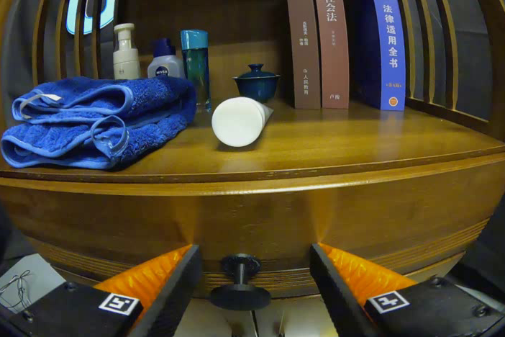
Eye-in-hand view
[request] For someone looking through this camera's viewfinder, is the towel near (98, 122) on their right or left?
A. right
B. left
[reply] B.
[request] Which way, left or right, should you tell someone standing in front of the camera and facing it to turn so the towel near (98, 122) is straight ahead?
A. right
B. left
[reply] A.
